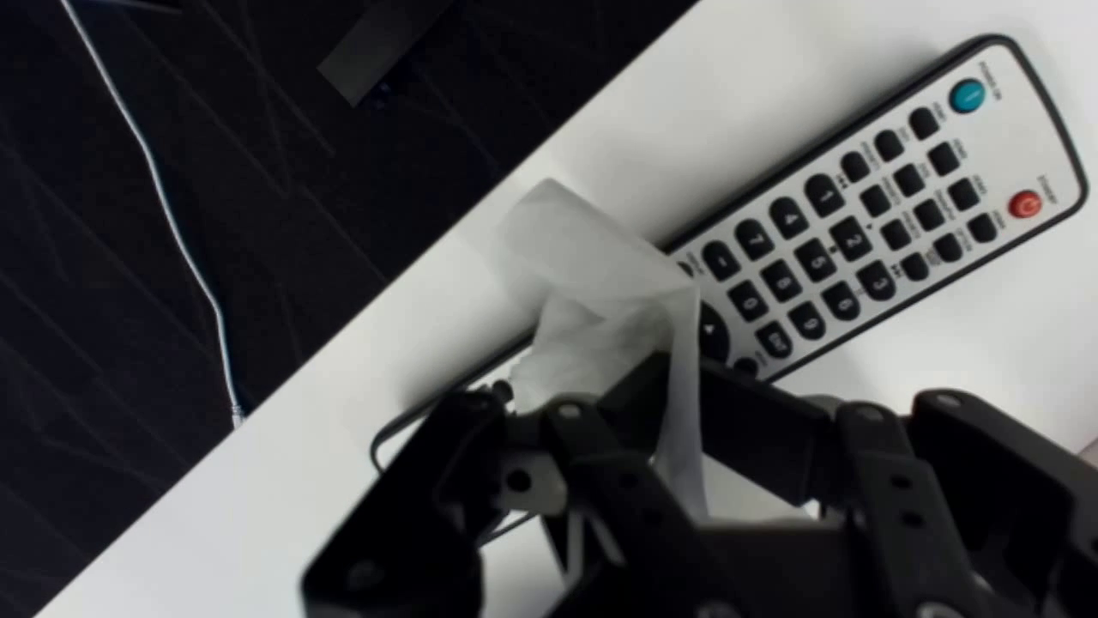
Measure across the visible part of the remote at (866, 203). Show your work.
Physical size: about 4.8 cm
Endpoints: (833, 144), (919, 298)
Apparent size = sqrt((919 - 833)^2 + (298 - 144)^2) = 176 px
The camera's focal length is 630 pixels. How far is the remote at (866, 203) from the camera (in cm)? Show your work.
Distance from the camera = focal length * physical size / apparent size = 630 * 4.8 / 176 = 17.2 cm
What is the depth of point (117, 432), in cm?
119.4
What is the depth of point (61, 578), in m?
1.34
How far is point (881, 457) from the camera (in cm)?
9.9
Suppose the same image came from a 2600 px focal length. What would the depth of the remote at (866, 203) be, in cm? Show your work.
Distance from the camera = focal length * physical size / apparent size = 2600 * 4.8 / 176 = 70.9 cm
